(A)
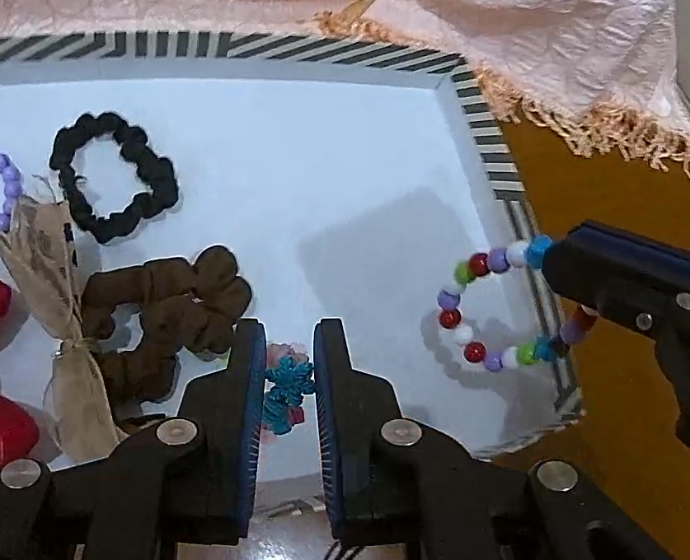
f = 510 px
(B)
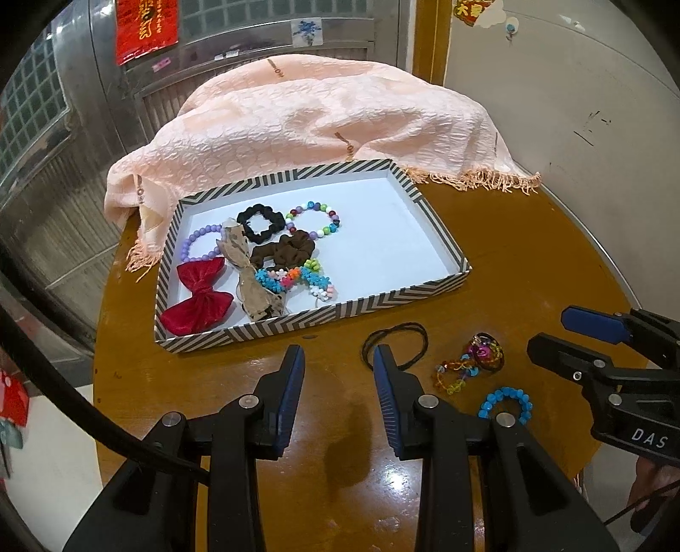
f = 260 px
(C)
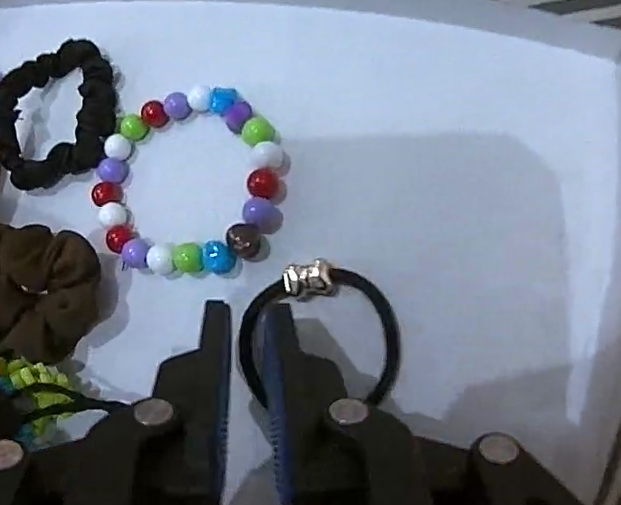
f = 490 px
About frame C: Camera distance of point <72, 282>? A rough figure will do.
13cm.
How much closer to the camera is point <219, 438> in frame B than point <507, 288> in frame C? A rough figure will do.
7cm.
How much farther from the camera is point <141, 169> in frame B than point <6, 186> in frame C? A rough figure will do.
12cm.
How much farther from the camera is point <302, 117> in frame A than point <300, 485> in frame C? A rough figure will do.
20cm.
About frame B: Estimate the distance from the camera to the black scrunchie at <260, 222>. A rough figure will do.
33cm.
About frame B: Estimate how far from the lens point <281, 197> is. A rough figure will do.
36cm.
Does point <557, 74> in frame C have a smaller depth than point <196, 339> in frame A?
Yes.
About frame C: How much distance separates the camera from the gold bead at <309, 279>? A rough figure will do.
13cm.
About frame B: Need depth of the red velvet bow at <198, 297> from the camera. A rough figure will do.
25cm.
